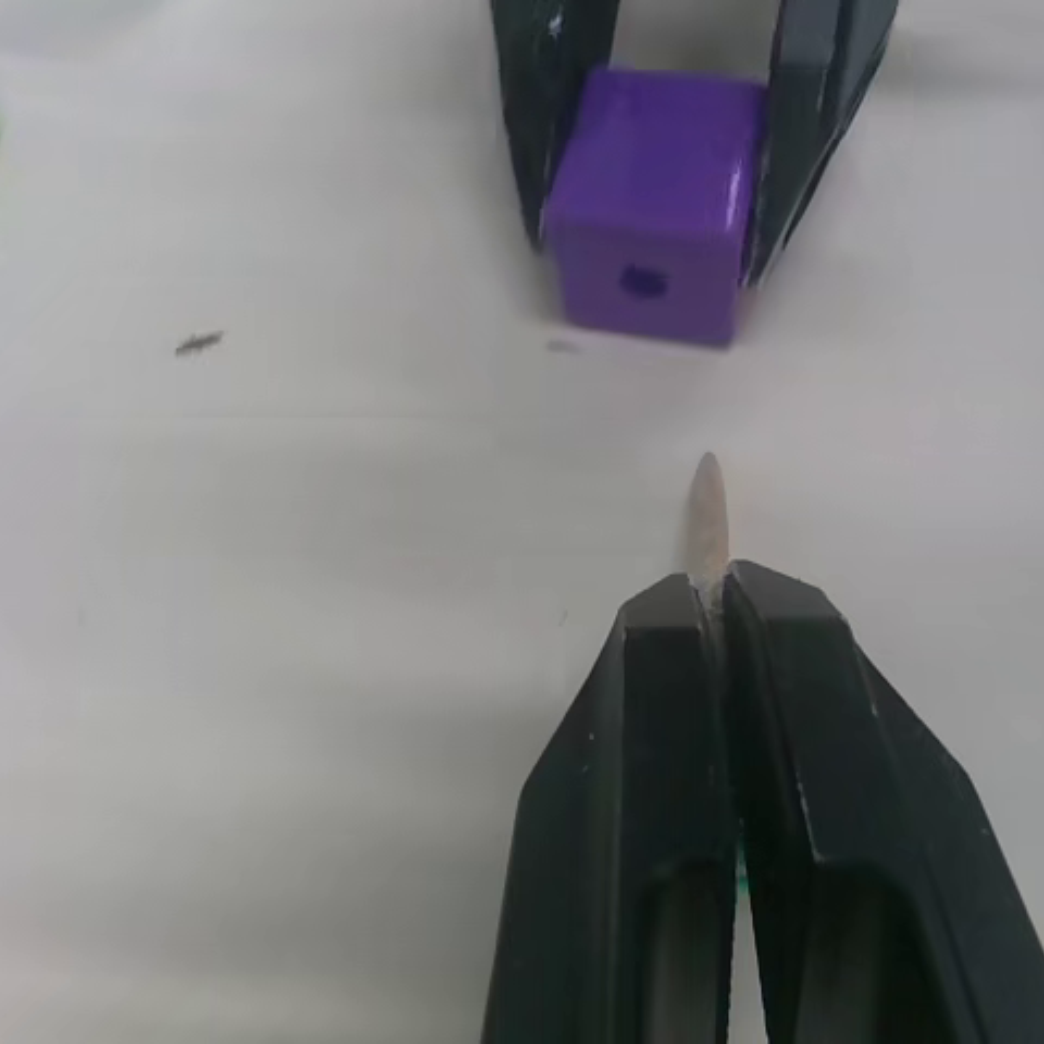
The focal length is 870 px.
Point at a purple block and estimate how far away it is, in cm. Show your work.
Position in the image: (647, 212)
Opposite edges: (631, 331), (666, 74)
Span in pixels = sqrt((666 - 631)**2 + (331 - 74)**2) = 259 px
Actual span ~ 3.8 cm
Depth = focal length * actual span / span in pixels = 870 * 3.8 / 259 = 12.8 cm
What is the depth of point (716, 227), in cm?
11.9
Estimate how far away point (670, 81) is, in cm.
12.8
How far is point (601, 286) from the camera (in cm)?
13.1
